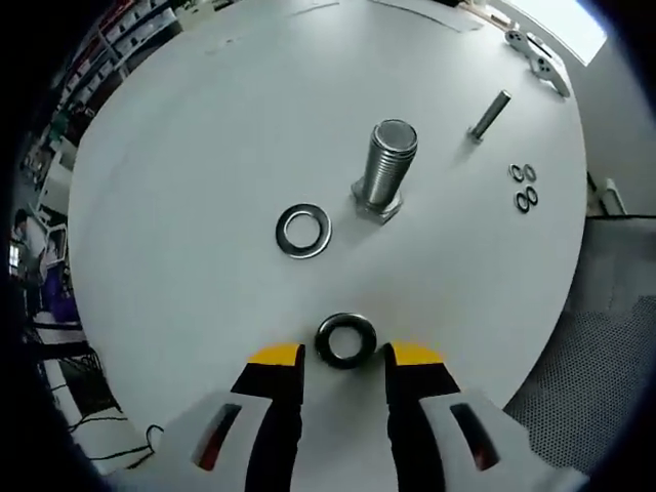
What would you say the width of the washer near (294, 251) is?
Answer:
36mm
distance camera the washer near (294, 251)
Answer:
134mm
